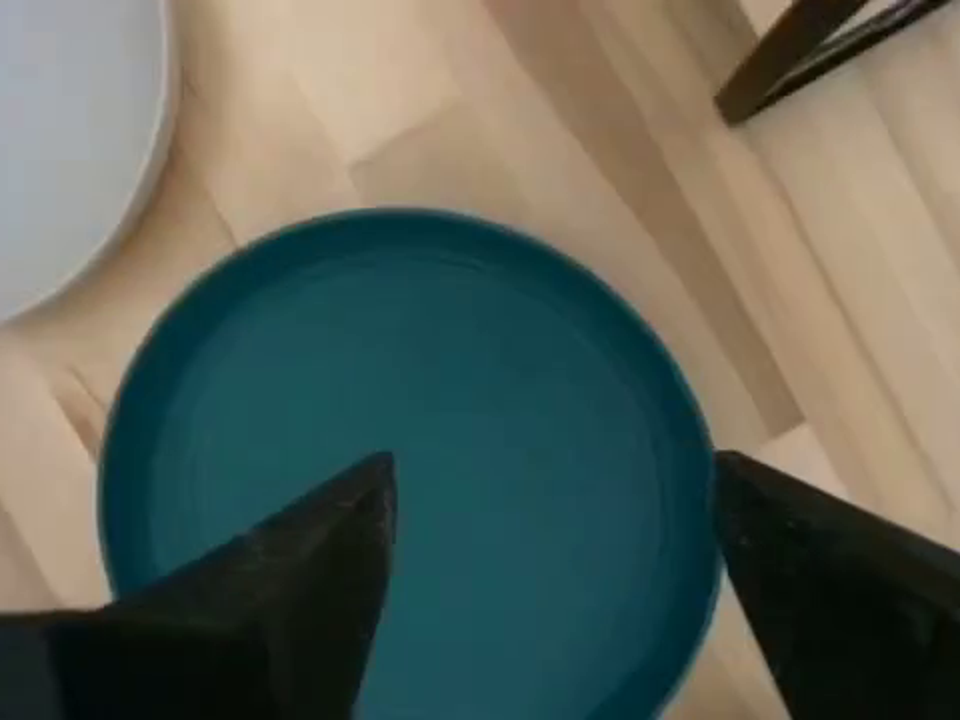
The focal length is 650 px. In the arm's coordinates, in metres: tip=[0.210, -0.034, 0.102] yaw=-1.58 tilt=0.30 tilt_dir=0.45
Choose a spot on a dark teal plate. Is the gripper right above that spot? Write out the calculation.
Dark teal plate: at (399, 331)
Where the gripper would land: (575, 392)
Gap right in the image ≈ -0.058 m
Gap up in the image ≈ 0.019 m
Image right, in the arm's axes = (cos(yaw), sin(yaw)) = (cos(-1.58), sin(-1.58)) = (-0.009, -1.000)
Image up, in the arm's axes = (-sin(yaw), cos(yaw)) = (1.000, -0.009)
Move = gap right × image right + gap up × image up = -0.058 × (-0.009, -1.000) + 0.019 × (1.000, -0.009) = (0.020, 0.058) m
New position = tip + move = (0.210, -0.034) + (0.020, 0.058) = (0.230, 0.024) m
Distance to move = √(0.020² + 0.058²) = 0.061 m
Lined up (within 0.02 m)? 0.061 ≥ 0.02, so no
